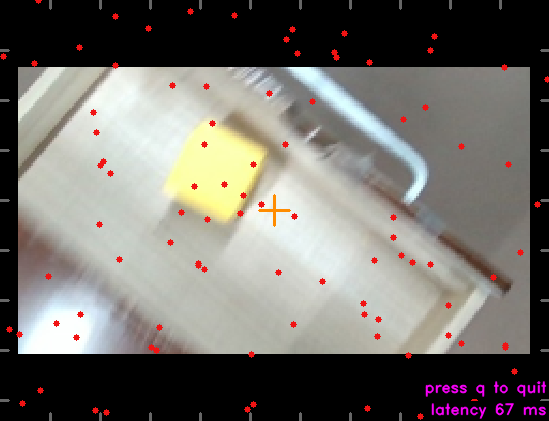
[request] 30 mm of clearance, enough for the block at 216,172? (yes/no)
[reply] no
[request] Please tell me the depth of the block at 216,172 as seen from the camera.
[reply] 413 mm
